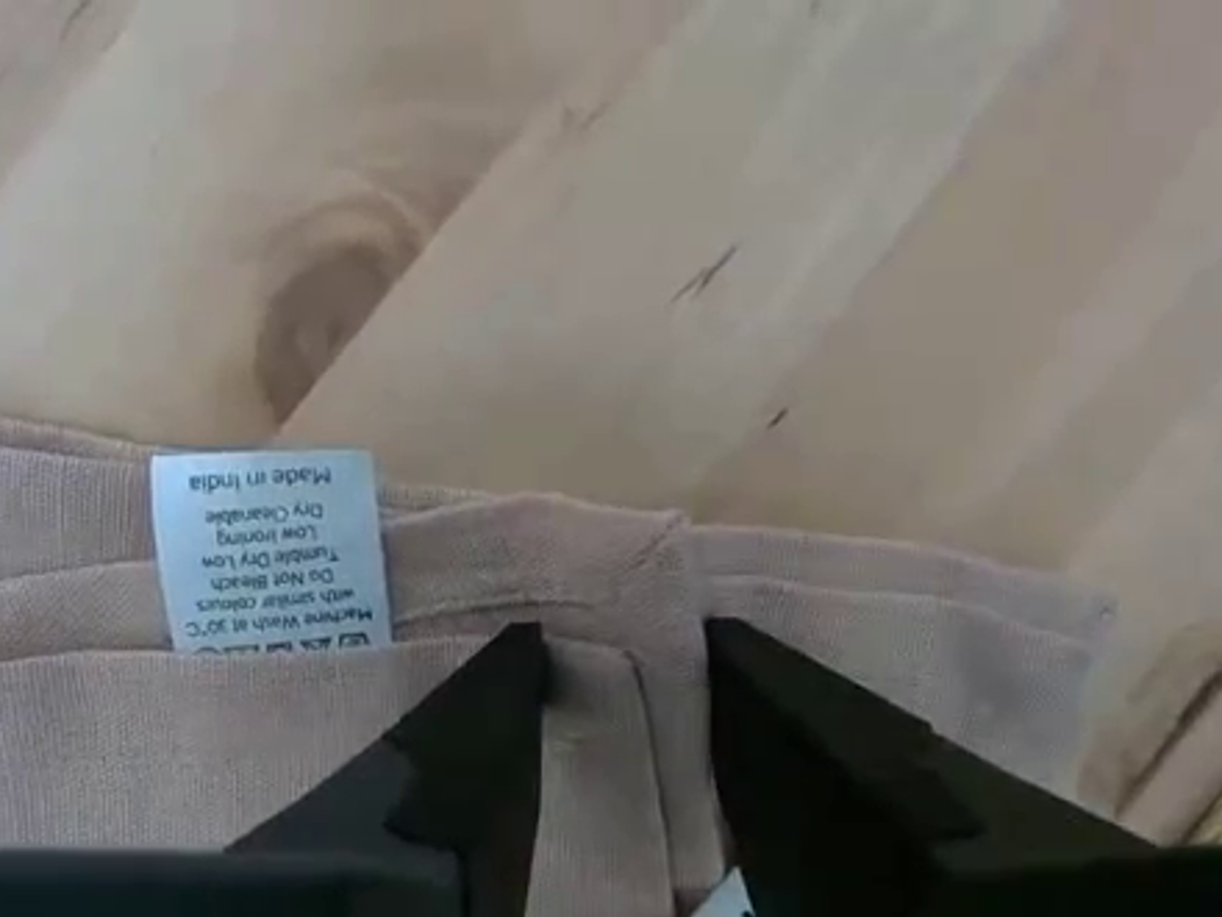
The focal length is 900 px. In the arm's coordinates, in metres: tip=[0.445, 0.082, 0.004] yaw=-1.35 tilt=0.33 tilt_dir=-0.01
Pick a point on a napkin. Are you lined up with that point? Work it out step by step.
Napkin: at (623, 646)
Spot straight below the gripper: (622, 665)
Error right in the image: about -0.001 m
Error up in the image: about 0.002 m
Image right, in the arm's axes = (cos(yaw), sin(yaw)) = (cos(-1.35), sin(-1.35)) = (0.219, -0.976)
Image up, in the arm's axes = (-sin(yaw), cos(yaw)) = (0.976, 0.219)
Move = error right * image right + error up * image up = -0.001 * (0.219, -0.976) + 0.002 * (0.976, 0.219) = (0.002, 0.001) m
Goal = tip + move = (0.445, 0.082) + (0.002, 0.001) = (0.447, 0.083) m
Distance to move = sqrt(0.002^2 + 0.001^2) = 0.002 m
Lined up (within 0.02 m)? 0.002 < 0.02, so yes
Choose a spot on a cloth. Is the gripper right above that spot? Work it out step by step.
Cloth: at (62, 693)
Spot straight below the gripper: (622, 665)
Error right in the image: about -0.069 m
Error up in the image: about -0.003 m
Image right, in the arm's axes = (cos(yaw), sin(yaw)) = (cos(-1.35), sin(-1.35)) = (0.219, -0.976)
Image up, in the arm's axes = (-sin(yaw), cos(yaw)) = (0.976, 0.219)
Move = error right * image right + error up * image up = -0.069 * (0.219, -0.976) + (-0.003) * (0.976, 0.219) = (-0.018, 0.067) m
Goal = tip + move = (0.445, 0.082) + (-0.018, 0.067) = (0.427, 0.149) m
Distance to move = sqrt((-0.018)^2 + 0.067^2) = 0.069 m
Lined up (within 0.02 m)? 0.069 >= 0.02, so no
